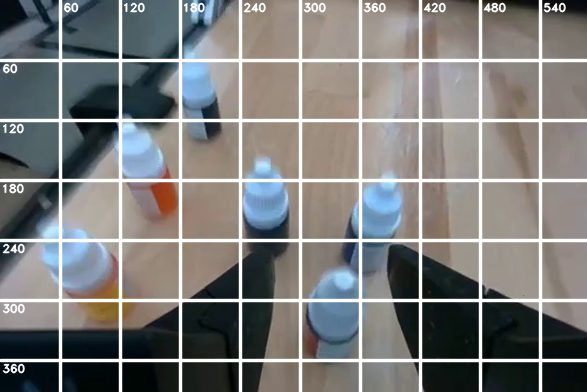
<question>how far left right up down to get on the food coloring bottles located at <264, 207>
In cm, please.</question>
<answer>left 2.3 cm, then up 0.6 cm</answer>
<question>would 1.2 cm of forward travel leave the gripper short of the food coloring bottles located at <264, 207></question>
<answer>yes</answer>
